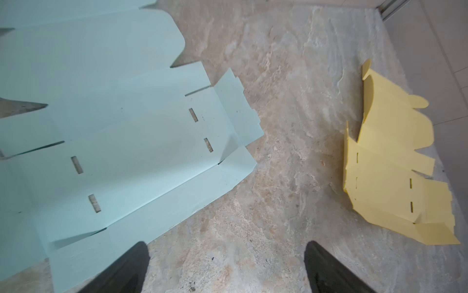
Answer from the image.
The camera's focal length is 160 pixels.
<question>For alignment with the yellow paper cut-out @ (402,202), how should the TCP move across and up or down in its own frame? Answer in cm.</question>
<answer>34.8 to the right and 13.0 down</answer>
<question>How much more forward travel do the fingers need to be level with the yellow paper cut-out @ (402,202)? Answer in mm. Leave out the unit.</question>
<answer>182</answer>
